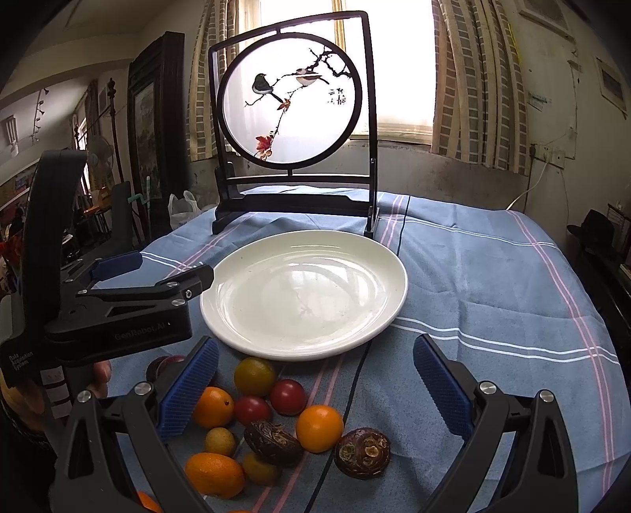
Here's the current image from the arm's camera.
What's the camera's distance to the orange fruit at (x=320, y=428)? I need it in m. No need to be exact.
Roughly 0.14 m from the viewpoint.
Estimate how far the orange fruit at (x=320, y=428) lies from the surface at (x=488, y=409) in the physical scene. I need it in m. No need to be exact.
Approximately 0.12 m.
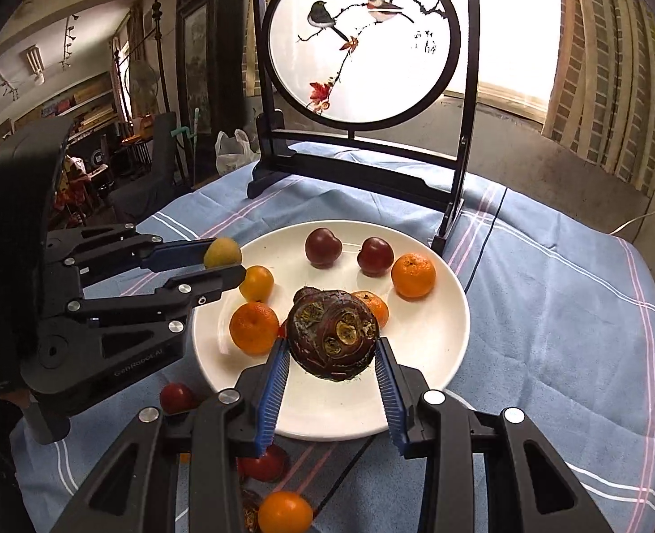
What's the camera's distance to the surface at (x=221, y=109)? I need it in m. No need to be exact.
Roughly 1.29 m from the viewpoint.
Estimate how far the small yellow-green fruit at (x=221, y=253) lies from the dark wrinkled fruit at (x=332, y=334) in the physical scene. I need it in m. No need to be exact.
Approximately 0.10 m.
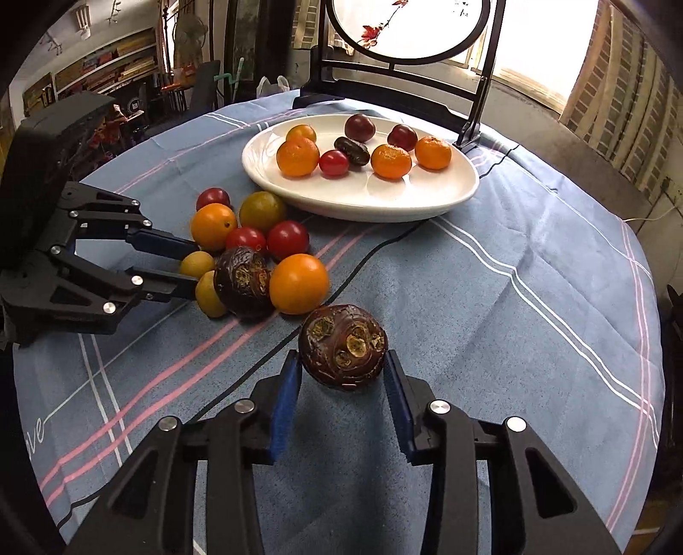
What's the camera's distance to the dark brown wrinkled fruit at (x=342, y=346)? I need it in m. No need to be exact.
Roughly 0.11 m from the viewpoint.
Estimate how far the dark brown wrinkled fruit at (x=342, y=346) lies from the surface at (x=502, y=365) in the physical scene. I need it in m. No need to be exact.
Approximately 0.12 m.
